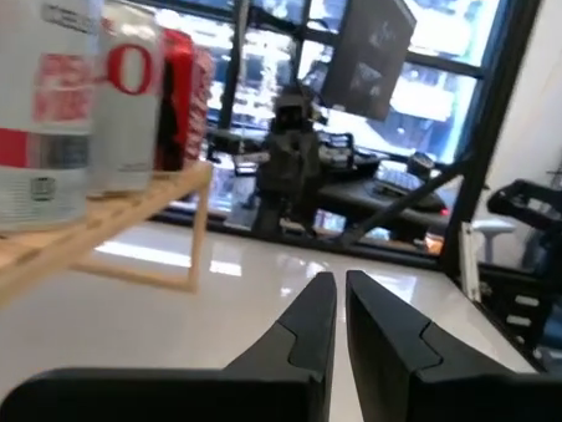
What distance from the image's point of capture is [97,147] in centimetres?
25.5

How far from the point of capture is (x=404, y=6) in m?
1.231

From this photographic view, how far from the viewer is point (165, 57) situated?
1.051ft

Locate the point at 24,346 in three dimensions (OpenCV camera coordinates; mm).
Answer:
(-230, 122, 367)

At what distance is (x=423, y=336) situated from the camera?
0.219 feet

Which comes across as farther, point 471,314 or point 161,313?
point 471,314

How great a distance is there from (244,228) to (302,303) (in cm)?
69.5

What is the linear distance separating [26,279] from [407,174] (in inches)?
56.00

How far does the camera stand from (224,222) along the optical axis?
0.779 meters

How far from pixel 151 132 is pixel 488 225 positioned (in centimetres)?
184.3

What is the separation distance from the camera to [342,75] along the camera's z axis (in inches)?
41.71

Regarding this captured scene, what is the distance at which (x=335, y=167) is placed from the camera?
44.62 inches

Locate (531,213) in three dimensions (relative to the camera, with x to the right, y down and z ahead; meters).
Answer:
(0.487, 0.005, 0.755)

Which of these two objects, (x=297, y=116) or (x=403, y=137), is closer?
(x=297, y=116)

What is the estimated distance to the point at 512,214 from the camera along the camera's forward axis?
76.6cm

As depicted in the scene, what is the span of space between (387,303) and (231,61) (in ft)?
4.277

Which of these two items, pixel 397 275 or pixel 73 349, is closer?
pixel 73 349

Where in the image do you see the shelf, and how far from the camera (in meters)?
[57, 247], 0.193 meters
